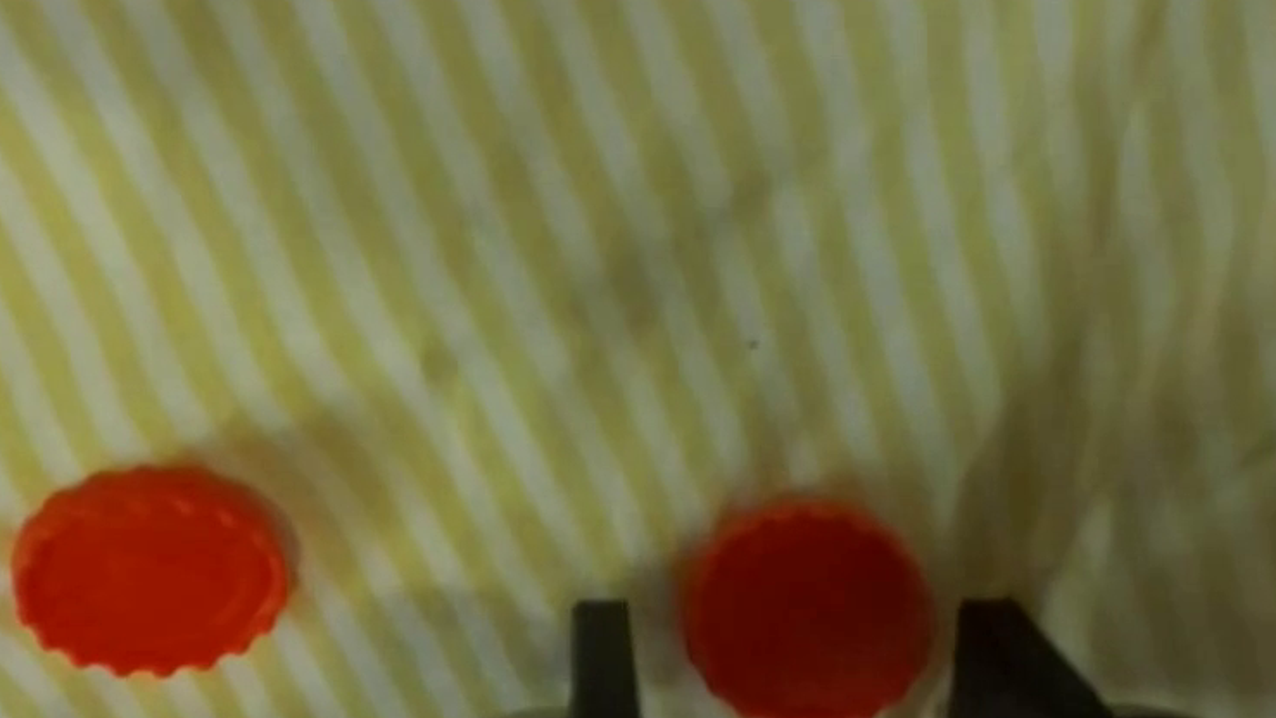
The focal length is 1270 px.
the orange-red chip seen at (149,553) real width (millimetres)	32
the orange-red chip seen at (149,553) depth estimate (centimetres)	14.7
